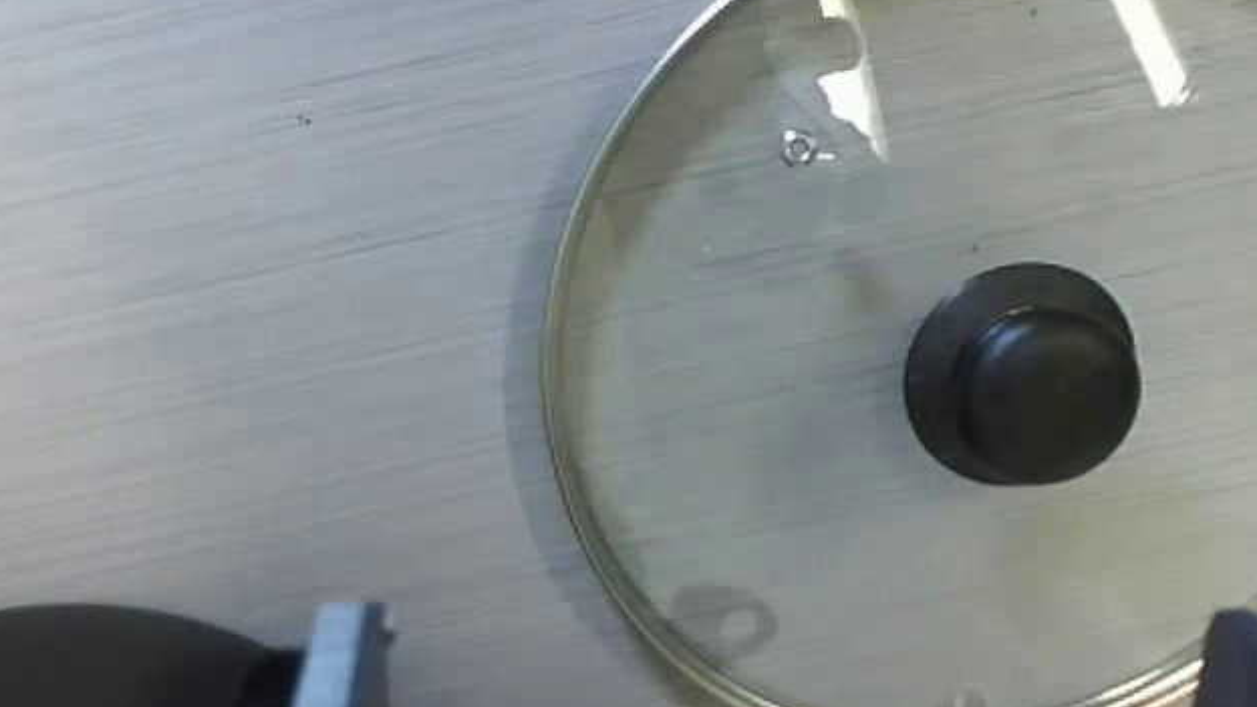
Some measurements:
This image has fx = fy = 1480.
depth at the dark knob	38.8 centimeters
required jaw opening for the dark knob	6.0 centimeters
